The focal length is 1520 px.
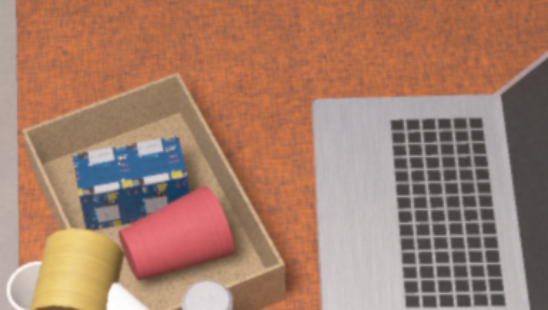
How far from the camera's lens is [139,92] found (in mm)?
1820

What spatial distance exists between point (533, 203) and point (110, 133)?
1.681ft

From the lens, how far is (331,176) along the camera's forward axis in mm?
1816

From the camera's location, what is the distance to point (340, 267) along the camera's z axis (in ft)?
5.71

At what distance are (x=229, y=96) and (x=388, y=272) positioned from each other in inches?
12.76

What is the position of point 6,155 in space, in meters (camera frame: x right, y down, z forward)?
(-0.519, 0.000, 2.940)

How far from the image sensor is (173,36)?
77.27 inches

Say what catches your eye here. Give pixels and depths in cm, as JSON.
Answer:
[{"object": "laptop", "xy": [487, 199], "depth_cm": 179.3}]

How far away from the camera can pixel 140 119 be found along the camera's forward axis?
1861 mm

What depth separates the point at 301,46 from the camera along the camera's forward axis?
1.95m

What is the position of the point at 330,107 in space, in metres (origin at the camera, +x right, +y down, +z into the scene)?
(0.069, -0.058, 1.876)

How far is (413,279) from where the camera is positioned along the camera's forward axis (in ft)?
5.68

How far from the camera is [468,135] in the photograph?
1.85 metres
